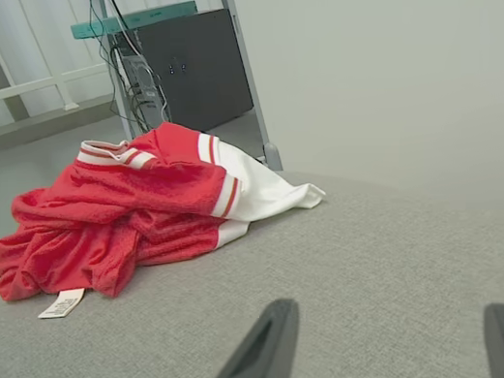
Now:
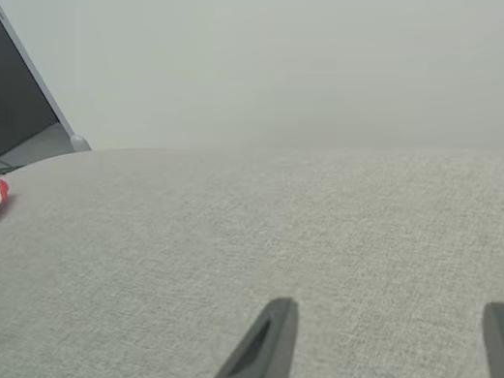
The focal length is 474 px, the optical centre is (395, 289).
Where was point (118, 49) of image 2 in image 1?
[333, 78]
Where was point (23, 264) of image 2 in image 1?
[286, 288]
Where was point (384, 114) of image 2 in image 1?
out of view
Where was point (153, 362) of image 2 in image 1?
out of view
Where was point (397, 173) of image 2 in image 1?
out of view
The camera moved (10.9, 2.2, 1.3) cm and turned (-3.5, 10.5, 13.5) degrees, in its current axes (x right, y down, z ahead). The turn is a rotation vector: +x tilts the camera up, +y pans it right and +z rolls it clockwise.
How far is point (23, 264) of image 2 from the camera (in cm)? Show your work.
In image 1: (286, 288)
Lens distortion: too large to triangulate
Depth ≈ 31.2 cm
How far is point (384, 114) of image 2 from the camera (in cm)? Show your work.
In image 1: out of view, so can't triangulate
Depth ≈ 66.5 cm
